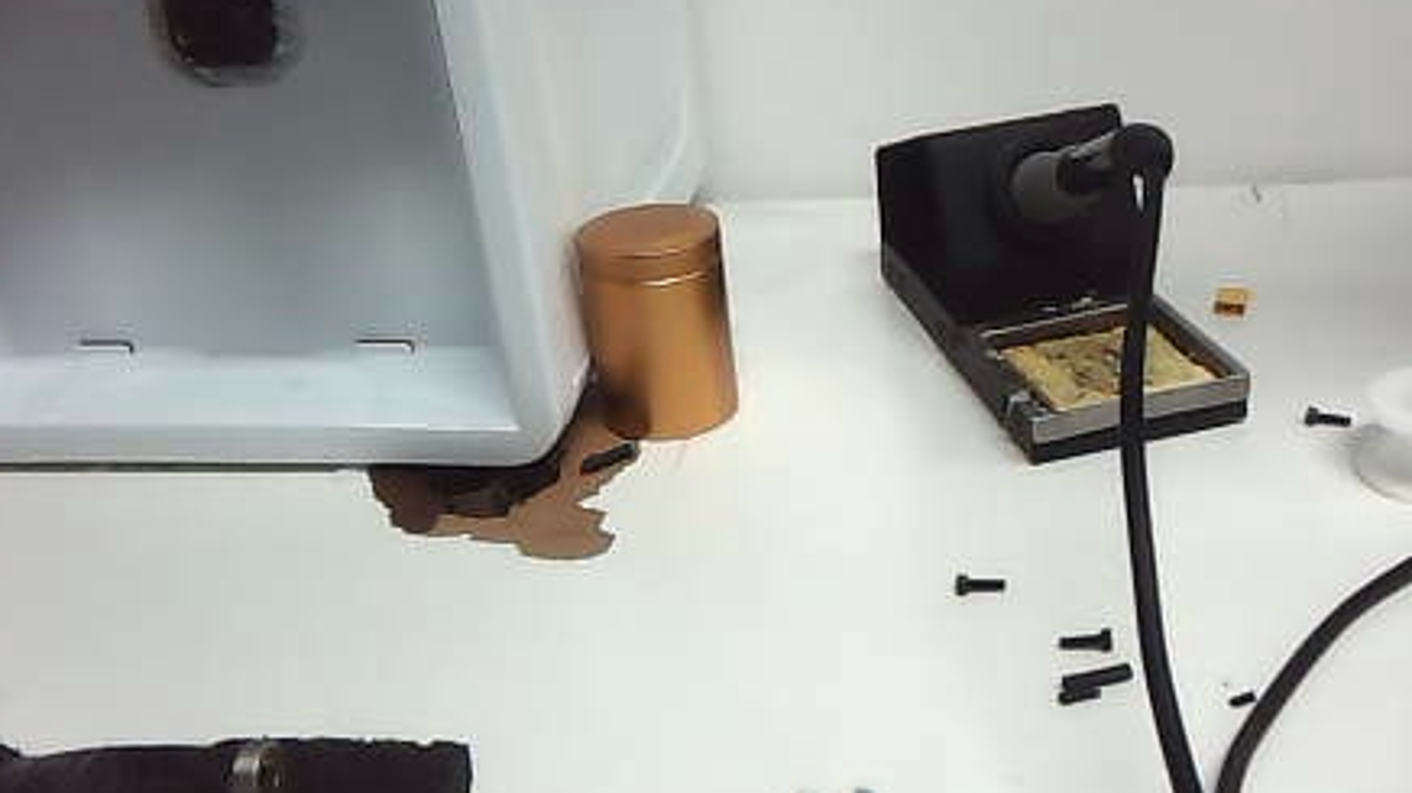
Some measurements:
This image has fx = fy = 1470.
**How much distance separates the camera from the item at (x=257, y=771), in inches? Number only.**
11.6

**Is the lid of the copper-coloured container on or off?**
The lid is on, so the container is closed.

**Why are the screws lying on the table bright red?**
They aren't red; they're black.

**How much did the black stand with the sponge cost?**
The photo can't show its price.

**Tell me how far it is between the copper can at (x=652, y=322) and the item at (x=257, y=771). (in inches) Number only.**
8.0

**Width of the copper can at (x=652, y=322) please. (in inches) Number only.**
1.8

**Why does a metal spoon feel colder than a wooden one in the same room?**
Metal conducts heat away from your hand faster than wood does.

